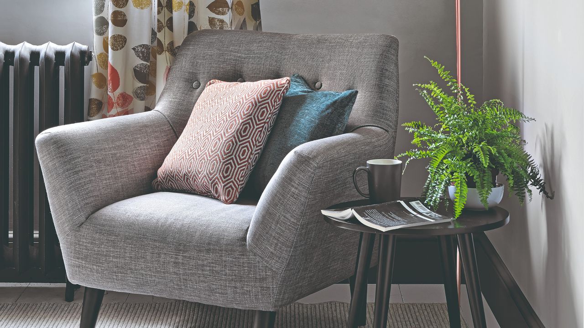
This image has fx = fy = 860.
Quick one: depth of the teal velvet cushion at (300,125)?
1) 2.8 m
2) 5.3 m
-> 1)
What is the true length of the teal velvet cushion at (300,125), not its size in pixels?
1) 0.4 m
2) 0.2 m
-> 1)
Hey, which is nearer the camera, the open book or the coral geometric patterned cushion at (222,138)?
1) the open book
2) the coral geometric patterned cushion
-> 1)
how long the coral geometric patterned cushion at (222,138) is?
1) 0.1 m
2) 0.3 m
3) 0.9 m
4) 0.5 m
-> 4)
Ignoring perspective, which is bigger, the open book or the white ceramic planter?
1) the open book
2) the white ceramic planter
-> 1)
